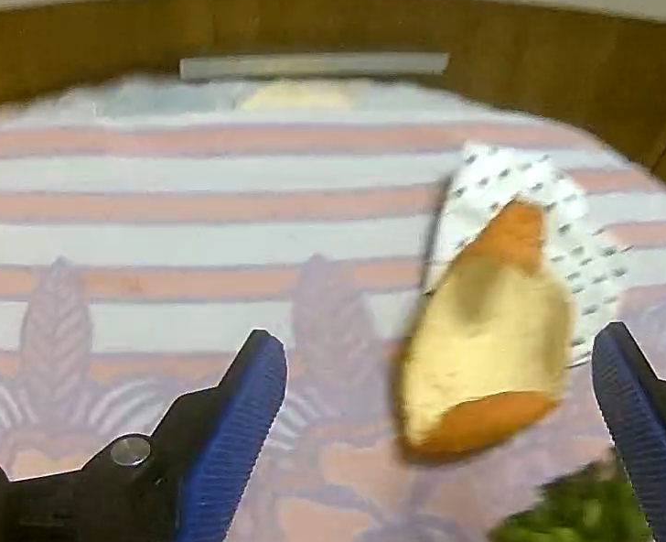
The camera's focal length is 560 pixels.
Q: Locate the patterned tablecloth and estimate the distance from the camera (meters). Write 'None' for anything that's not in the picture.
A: x=76, y=415, 0.17 metres
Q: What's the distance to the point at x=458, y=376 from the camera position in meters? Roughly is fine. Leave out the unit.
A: 0.18
